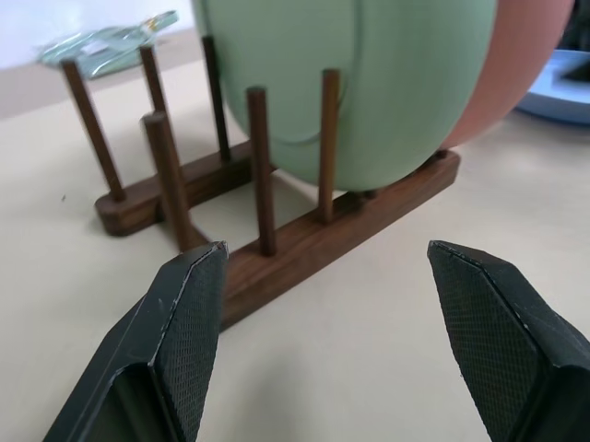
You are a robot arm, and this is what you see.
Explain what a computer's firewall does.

It monitors network traffic and blocks connections that its rules don't allow.

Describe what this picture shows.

A dark wooden rack with upright pegs holds green and pink dishes on a pale surface, with two black gripper fingers in the foreground.

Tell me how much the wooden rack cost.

Can't tell from a photo.

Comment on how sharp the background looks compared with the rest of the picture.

The background is blurry, while the closer objects look somewhat sharper.

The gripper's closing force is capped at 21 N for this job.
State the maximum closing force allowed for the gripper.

21 N

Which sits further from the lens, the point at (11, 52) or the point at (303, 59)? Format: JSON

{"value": "point at (11, 52)"}

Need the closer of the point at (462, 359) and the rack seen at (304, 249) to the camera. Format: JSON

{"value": "point at (462, 359)"}

